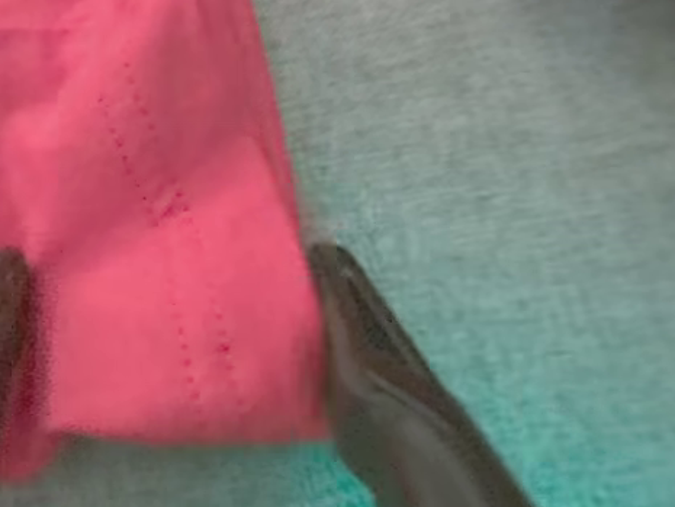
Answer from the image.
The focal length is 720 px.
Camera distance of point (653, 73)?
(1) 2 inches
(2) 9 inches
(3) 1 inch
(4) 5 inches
4
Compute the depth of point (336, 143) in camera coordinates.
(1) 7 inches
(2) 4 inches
2
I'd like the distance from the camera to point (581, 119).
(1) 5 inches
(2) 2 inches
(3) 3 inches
1
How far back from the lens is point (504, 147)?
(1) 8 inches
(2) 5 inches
2
